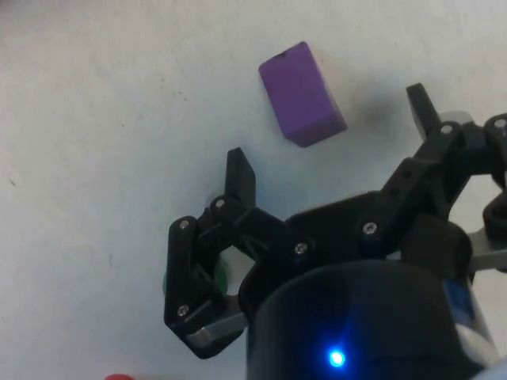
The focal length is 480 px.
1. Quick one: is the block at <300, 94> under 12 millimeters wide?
no
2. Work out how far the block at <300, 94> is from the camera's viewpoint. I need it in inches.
9.7
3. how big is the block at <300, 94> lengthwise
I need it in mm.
54
